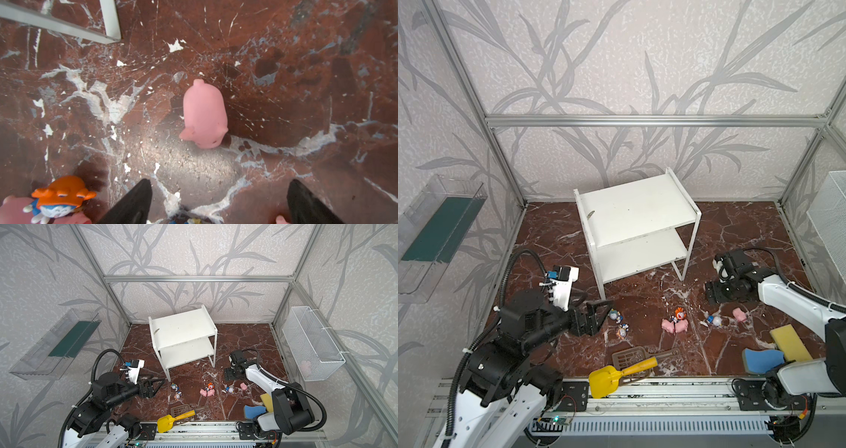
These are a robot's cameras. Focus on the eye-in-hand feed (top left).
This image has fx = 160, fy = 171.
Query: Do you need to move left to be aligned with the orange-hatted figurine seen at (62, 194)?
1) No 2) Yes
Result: 2
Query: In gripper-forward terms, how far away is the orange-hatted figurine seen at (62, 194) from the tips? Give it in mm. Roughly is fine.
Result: 18 mm
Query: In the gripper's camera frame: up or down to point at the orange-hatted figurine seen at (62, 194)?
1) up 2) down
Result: 2
